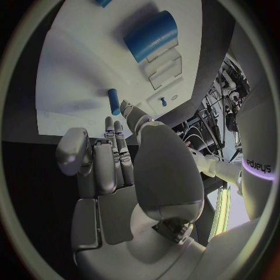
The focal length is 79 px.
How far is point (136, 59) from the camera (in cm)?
7.5
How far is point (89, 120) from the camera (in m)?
0.189
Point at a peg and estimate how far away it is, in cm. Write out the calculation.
Position in the image: (114, 101)
Edges: (111, 88), (116, 115)
Size in the image = √((116 - 111)² + (115 - 88)²) = 27 px
True size ≈ 4.5 cm
Depth = focal length × true size / size in the image = 79 × 4.5 / 27 = 13.2 cm
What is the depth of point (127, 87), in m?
0.148
